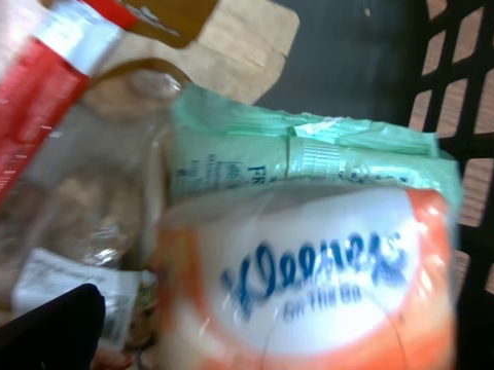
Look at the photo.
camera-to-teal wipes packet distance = 8 centimeters
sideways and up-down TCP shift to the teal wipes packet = 1 centimeter left; 5 centimeters up
